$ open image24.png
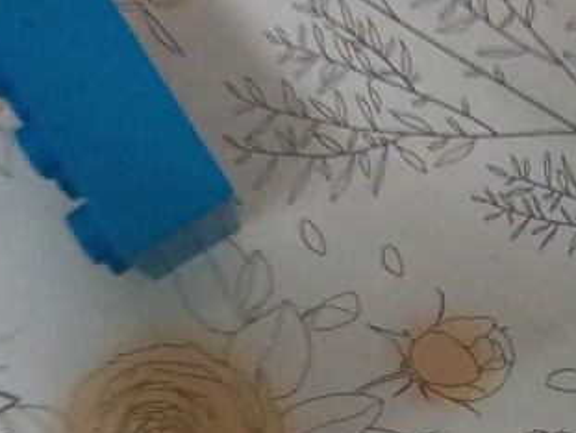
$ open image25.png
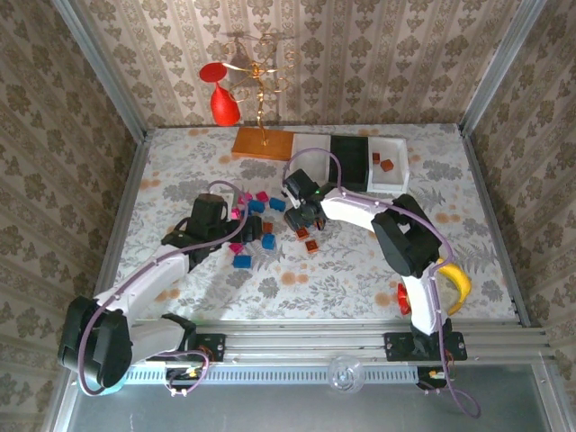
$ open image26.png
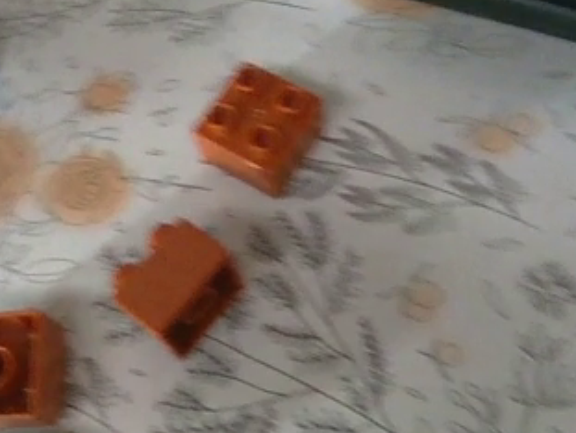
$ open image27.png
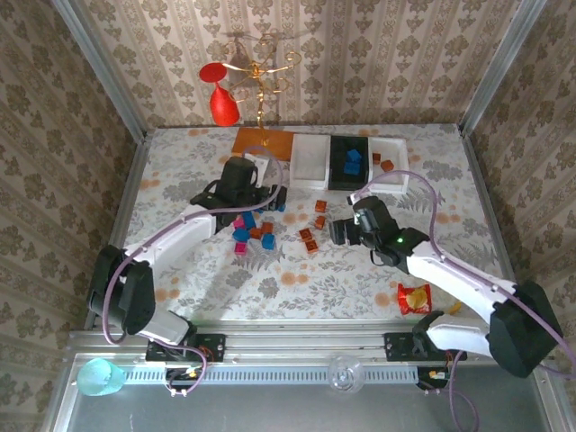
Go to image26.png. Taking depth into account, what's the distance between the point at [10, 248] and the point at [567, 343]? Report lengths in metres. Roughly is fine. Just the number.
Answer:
0.18
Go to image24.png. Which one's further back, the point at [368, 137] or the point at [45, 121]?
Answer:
point at [368, 137]
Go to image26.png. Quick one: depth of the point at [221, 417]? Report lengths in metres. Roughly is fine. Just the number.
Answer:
0.22
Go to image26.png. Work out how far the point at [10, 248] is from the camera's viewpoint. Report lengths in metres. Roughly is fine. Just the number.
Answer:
0.24
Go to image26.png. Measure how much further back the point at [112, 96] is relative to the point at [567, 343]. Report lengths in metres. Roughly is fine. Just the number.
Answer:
0.05
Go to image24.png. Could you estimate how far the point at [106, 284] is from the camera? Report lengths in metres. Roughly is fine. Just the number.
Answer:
0.13
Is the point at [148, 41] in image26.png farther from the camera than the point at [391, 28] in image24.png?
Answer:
Yes
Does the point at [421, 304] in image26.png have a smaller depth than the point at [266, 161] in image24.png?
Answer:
No
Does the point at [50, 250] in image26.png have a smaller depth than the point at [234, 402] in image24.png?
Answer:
No
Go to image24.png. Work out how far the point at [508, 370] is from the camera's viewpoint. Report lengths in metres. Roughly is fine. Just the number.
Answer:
0.13
